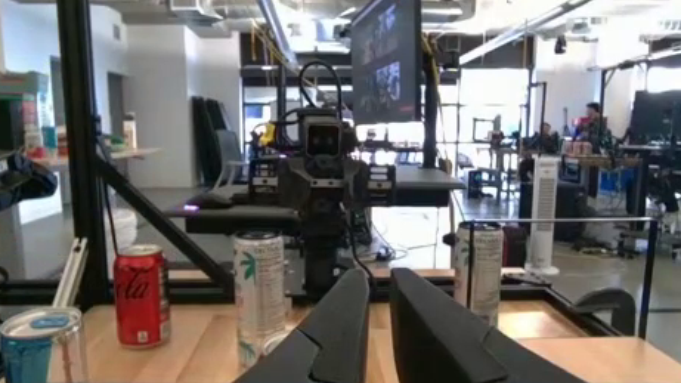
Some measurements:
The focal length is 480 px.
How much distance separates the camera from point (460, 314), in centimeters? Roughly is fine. 8 cm
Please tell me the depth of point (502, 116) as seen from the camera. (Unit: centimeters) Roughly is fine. 524 cm
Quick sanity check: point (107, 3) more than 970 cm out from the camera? No
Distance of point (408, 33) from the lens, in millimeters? 1155 mm
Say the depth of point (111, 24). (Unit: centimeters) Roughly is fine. 505 cm
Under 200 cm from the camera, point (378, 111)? Yes
